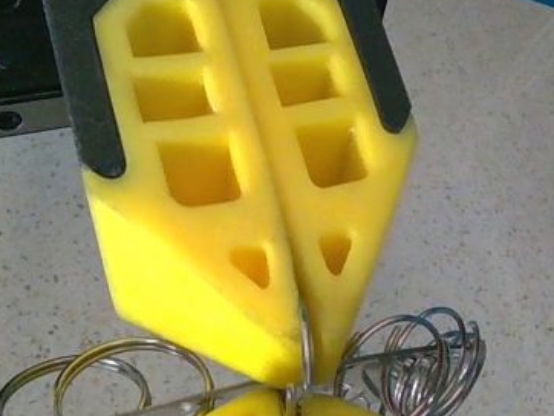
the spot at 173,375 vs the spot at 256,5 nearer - The spot at 256,5
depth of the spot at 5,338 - 285mm
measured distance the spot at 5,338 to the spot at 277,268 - 247mm
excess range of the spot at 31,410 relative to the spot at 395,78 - 177mm
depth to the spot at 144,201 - 80mm
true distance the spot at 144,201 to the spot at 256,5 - 37mm
